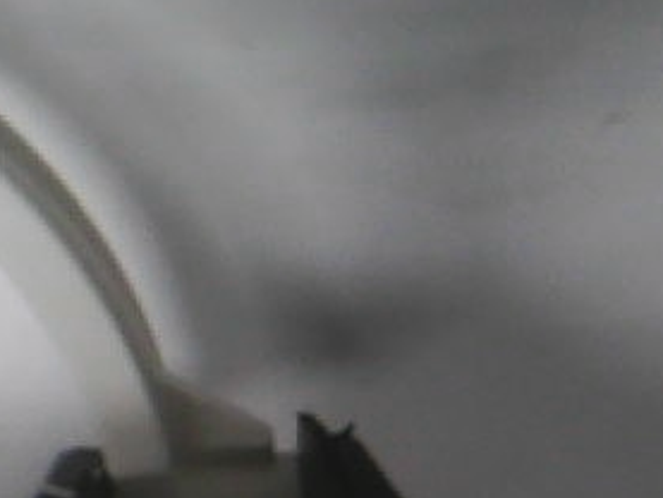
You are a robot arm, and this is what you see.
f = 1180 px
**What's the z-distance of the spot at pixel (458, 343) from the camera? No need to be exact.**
Around 6 inches.

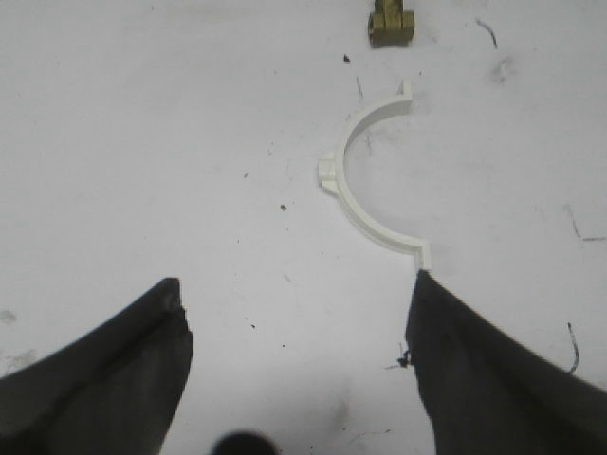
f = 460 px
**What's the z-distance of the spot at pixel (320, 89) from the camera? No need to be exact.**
Around 15 inches.

